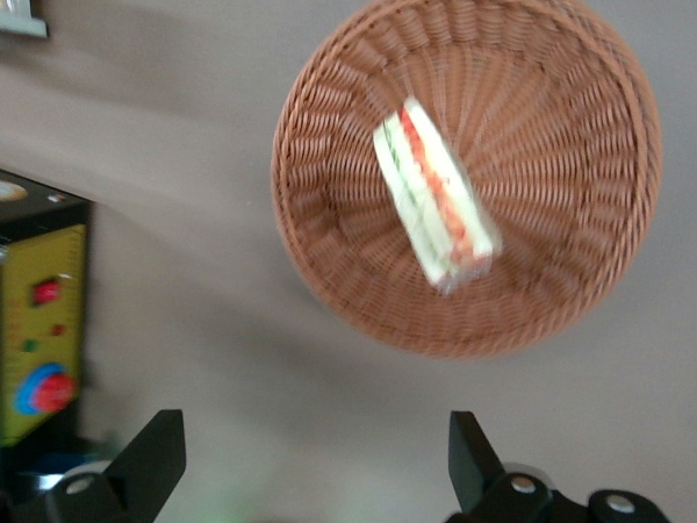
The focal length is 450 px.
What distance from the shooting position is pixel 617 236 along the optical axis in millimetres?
336

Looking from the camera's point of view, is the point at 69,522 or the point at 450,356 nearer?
the point at 69,522

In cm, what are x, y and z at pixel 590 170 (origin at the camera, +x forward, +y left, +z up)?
(35.7, -19.4, 7.3)

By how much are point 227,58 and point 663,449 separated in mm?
560

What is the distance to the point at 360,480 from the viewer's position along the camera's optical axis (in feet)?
1.720

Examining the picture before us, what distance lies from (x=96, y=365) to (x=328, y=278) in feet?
1.129

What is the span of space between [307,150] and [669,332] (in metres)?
0.363

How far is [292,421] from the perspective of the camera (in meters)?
0.519

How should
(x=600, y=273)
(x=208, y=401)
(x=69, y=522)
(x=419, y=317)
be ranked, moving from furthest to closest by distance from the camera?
1. (x=208, y=401)
2. (x=419, y=317)
3. (x=600, y=273)
4. (x=69, y=522)

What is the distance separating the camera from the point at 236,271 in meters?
0.474

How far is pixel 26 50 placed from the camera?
1.465 ft

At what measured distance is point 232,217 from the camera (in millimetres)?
456

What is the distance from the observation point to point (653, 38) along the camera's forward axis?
1.113ft

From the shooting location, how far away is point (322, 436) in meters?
0.516

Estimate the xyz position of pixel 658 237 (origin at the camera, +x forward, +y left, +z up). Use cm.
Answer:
(37.9, -26.4, 2.0)

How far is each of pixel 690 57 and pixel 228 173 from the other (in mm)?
394

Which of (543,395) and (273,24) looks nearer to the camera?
(273,24)

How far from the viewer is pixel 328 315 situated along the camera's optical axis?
467 millimetres

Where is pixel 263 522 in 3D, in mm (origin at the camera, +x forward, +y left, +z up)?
(579, 112, -341)

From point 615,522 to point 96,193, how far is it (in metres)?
0.521

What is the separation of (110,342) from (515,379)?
46.1 cm

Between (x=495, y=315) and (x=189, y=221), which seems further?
(x=189, y=221)

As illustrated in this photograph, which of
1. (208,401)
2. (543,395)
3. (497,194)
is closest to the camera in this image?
(497,194)
